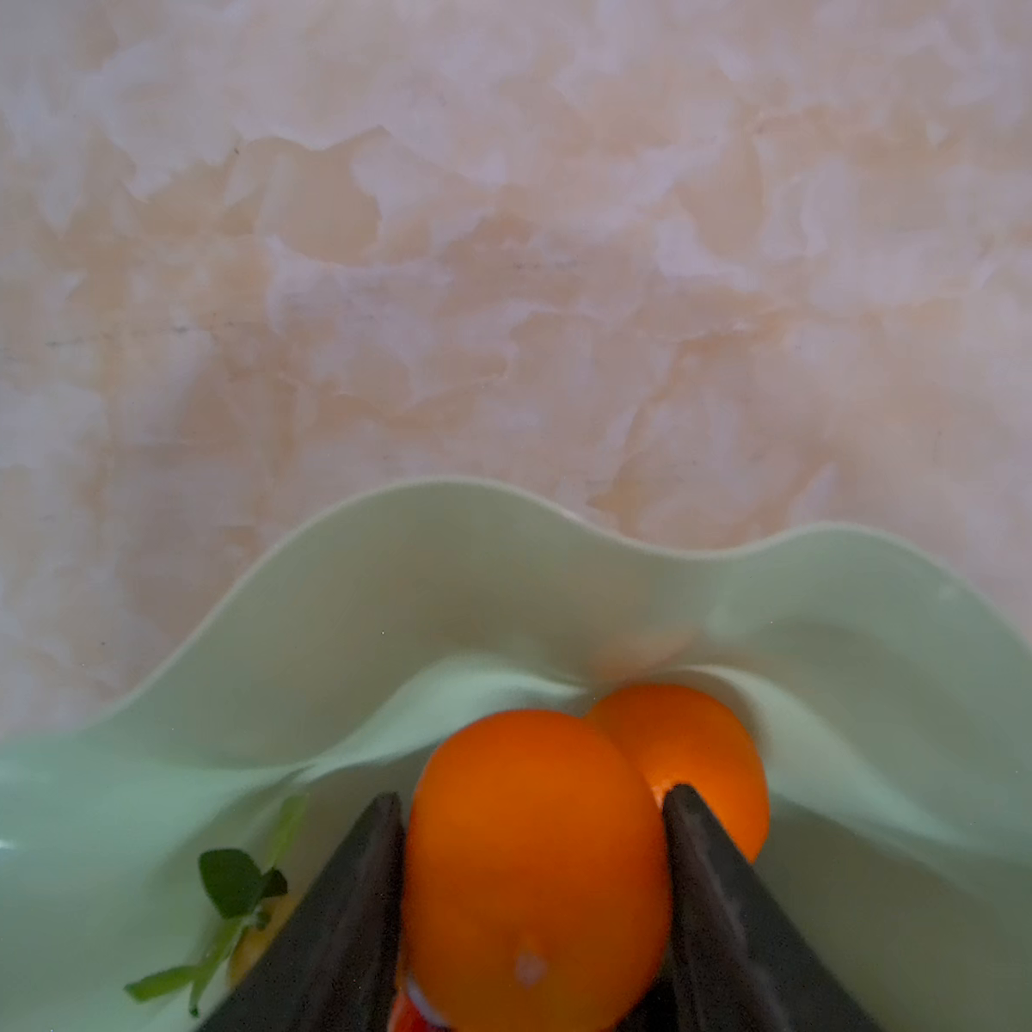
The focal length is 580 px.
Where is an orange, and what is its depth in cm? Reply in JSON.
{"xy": [533, 858], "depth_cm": 7.4}
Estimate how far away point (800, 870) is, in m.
0.135
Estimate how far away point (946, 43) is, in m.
0.141
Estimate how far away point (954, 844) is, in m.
0.107
